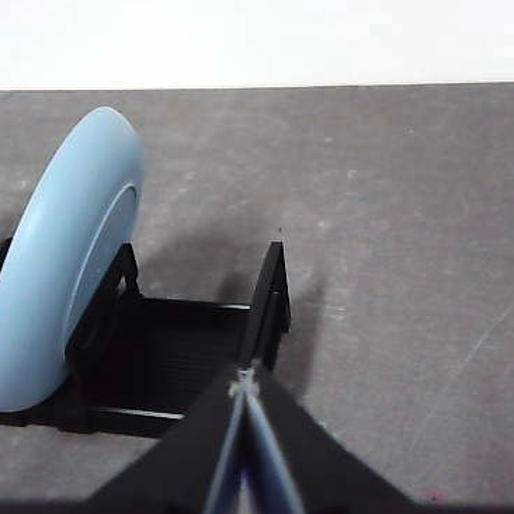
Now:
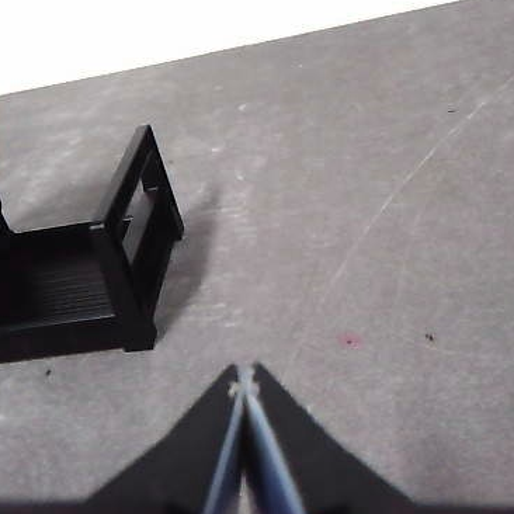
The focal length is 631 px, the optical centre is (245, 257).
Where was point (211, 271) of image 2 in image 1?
[314, 380]
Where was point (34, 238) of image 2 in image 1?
[162, 305]
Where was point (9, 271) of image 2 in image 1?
[135, 333]
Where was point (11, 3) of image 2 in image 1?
[141, 9]
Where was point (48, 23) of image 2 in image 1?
[172, 33]
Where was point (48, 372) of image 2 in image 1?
hidden
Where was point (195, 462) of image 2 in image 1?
on the gripper
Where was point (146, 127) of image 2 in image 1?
[280, 244]
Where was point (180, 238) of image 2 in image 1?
[287, 331]
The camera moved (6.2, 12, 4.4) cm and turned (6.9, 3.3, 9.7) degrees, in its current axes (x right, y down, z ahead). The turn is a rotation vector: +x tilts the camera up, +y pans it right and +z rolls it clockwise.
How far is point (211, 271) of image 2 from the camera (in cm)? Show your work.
Match in image 1: (314, 380)
Lens distortion: small
With the camera's turn undone = (314, 380) rotated by (-6.9, -3.3, -9.7) degrees = (306, 449)
Parallax in y = 449 − 271 = 178 px
Pixels from centre = 449 − 257 = 192 px
Depth = (focal length × move down − pixels from centre × move ahead) ÷ parallax = (631 × 12 − 192 × 4.4) ÷ 178 = (7572 − 844.8) ÷ 178 = 6727.2 ÷ 178 = 37.8 cm
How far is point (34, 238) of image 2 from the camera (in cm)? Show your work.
Match in image 1: (162, 305)
Lens distortion: small
With the camera's turn undone = (162, 305) rotated by (-6.9, -3.3, -9.7) degrees = (139, 400)
Parallax in y = 400 − 238 = 162 px
Pixels from centre = 400 − 257 = 143 px
Depth = (focal length × move down − pixels from centre × move ahead) ÷ parallax = (631 × 12 − 143 × 4.4) ÷ 162 = (7572 − 629.2) ÷ 162 = 6942.8 ÷ 162 = 42.9 cm
